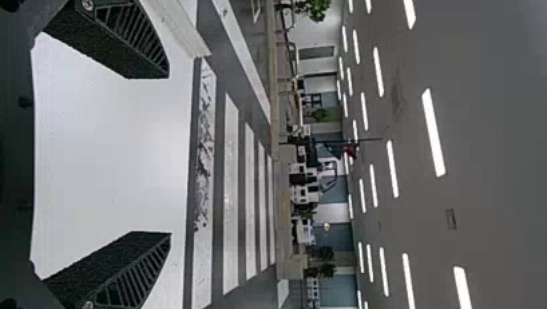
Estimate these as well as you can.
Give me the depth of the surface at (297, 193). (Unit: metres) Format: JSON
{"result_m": 9.272}
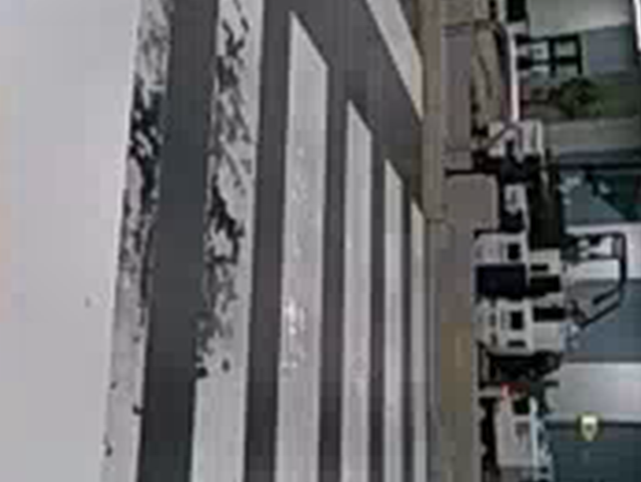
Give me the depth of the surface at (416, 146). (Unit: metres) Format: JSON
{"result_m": 6.406}
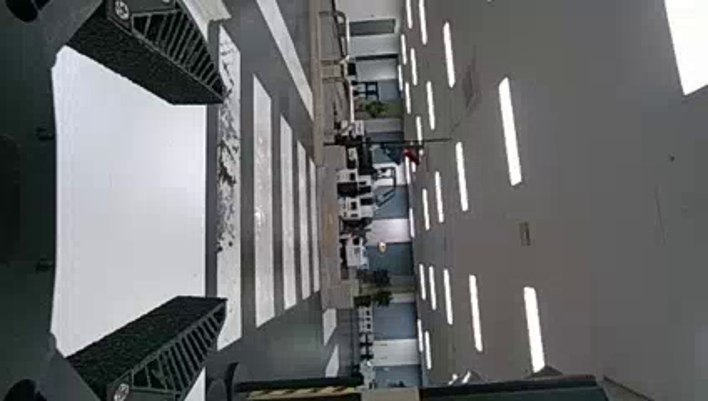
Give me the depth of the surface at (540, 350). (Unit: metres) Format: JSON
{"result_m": 3.765}
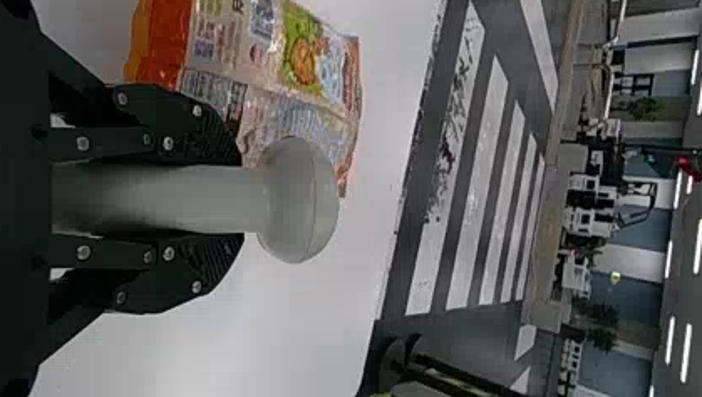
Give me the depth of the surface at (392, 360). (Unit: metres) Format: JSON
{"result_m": 2.193}
